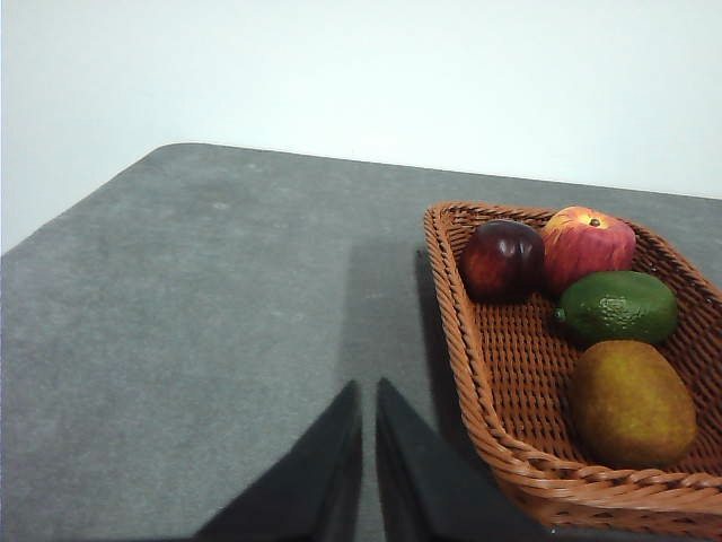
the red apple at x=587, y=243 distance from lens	0.378 m
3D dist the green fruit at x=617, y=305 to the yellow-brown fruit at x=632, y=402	0.092 m
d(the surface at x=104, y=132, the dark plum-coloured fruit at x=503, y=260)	0.595 m
